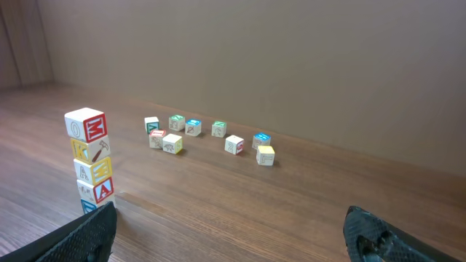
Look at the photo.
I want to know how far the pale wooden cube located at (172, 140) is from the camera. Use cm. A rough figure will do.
49 cm
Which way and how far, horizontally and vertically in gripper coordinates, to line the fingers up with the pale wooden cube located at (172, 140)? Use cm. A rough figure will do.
12 cm to the left / 15 cm down
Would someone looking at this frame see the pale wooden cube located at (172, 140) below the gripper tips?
no
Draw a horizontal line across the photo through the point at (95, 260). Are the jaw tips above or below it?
above
